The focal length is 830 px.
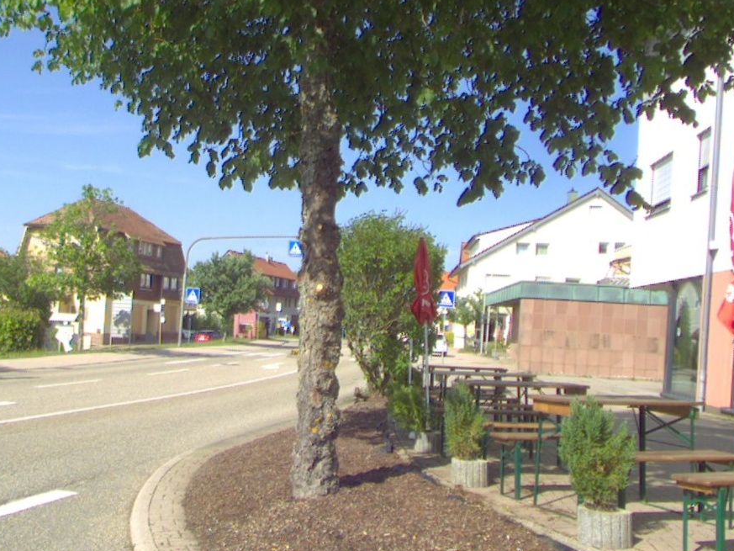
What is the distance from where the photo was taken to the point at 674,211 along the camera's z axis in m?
20.3

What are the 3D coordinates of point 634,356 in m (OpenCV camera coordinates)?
(9.84, 2.98, 33.92)

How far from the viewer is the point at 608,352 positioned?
3396 centimetres

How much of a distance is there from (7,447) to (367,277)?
28.6 feet

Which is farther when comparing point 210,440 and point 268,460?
point 210,440

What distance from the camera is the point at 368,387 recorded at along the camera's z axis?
16.9 m

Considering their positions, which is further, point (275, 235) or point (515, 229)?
point (515, 229)

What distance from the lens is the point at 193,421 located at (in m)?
13.0

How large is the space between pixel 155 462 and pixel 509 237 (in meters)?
61.6

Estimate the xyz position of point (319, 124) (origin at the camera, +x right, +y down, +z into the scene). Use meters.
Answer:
(-0.38, -1.14, 6.66)

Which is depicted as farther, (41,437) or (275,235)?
(275,235)

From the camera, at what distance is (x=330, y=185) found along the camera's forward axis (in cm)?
665

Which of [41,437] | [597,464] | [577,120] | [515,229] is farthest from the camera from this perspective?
[515,229]

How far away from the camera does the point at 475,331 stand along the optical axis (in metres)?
69.7

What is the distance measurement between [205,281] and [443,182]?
146ft

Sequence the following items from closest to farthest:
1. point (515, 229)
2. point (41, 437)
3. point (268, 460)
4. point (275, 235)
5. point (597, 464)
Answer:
point (597, 464) < point (268, 460) < point (41, 437) < point (275, 235) < point (515, 229)

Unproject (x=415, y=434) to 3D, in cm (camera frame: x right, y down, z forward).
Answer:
(54, 179, 986)

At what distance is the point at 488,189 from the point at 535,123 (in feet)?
2.30

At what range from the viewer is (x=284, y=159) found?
7633 mm

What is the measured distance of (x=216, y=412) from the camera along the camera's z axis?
565 inches

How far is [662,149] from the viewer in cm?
2157

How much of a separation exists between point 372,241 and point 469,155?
28.1 ft

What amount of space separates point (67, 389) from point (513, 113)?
12.7m
